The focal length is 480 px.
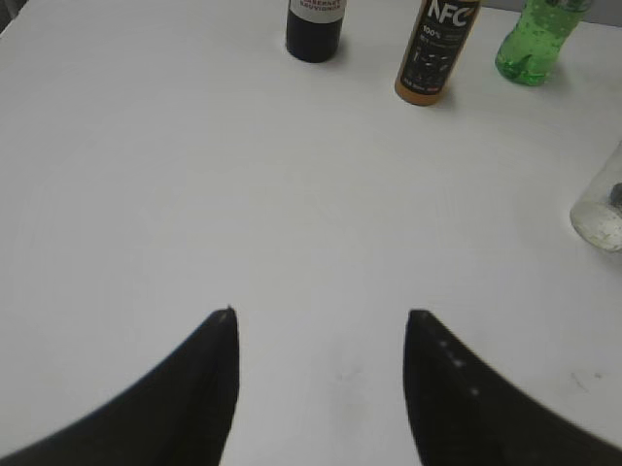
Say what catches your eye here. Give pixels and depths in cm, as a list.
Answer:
- cup [604, 208]: 40.7 cm
- NFC bottle [437, 49]: 46.1 cm

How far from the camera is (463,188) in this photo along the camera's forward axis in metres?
0.448

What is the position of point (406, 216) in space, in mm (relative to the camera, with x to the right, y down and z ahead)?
(82, -2, 422)

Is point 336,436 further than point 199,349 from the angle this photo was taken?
Yes

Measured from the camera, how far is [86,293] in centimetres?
35.5

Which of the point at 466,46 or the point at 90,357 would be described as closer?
the point at 90,357

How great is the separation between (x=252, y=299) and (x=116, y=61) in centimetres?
32.4

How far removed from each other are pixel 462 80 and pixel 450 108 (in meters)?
0.055

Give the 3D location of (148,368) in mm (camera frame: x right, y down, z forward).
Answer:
(-113, 101, 326)

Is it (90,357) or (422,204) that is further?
(422,204)

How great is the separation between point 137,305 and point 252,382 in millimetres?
104

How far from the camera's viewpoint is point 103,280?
1.189 feet

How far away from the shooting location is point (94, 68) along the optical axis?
1.667ft

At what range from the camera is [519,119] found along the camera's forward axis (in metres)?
0.514

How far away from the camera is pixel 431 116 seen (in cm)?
50.7

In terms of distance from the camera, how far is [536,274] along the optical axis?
39.7 cm

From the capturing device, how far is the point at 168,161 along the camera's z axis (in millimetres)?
439

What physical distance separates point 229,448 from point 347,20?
504 millimetres
